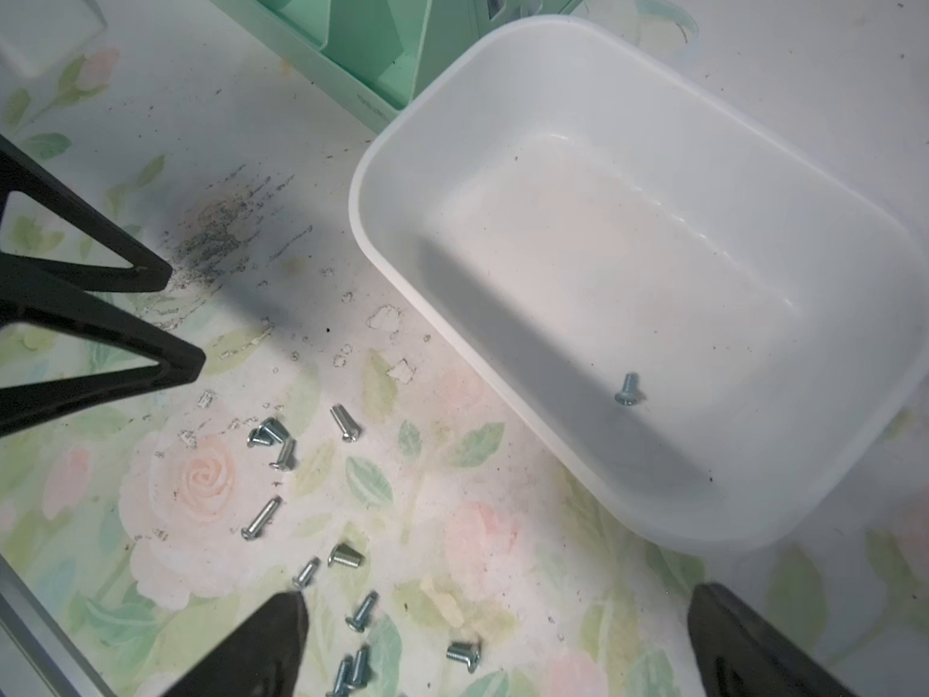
**Approach-axis distance from fingertips to the screws at <261, 518>, please. Answer in inches. Tell me briefly.**
That'd be 4.4 in.

**gripper to the screws at <261, 518>: go left or go right? Tell me briefly.**
It's left for the screws at <261, 518>.

